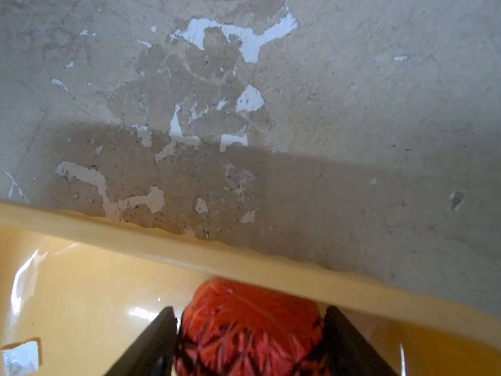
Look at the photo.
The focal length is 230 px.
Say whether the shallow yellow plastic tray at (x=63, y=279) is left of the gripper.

Yes.

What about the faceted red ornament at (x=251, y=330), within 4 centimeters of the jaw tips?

Yes.

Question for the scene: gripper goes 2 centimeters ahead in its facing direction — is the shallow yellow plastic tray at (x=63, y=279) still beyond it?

Yes.

